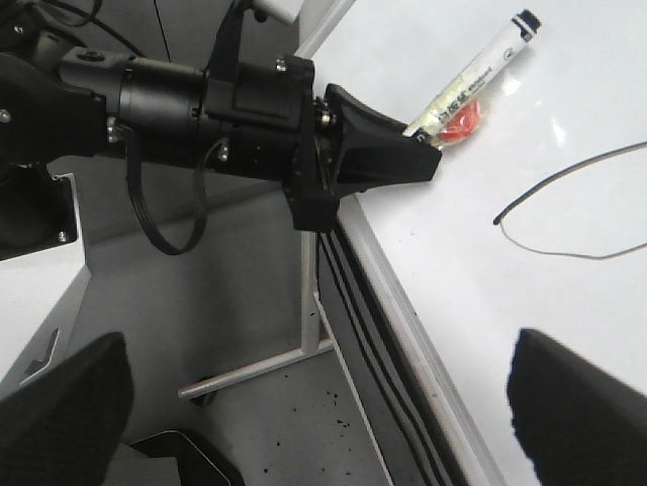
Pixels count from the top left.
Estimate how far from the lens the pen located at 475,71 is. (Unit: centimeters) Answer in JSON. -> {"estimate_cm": 29.1}
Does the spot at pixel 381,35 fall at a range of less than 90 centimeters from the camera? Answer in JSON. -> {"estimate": true}
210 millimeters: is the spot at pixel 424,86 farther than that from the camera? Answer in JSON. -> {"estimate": true}
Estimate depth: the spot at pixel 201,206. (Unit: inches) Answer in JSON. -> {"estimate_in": 10.6}
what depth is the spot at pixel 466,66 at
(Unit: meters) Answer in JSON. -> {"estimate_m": 0.298}
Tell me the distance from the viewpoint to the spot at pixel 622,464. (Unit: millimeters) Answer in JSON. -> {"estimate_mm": 78}
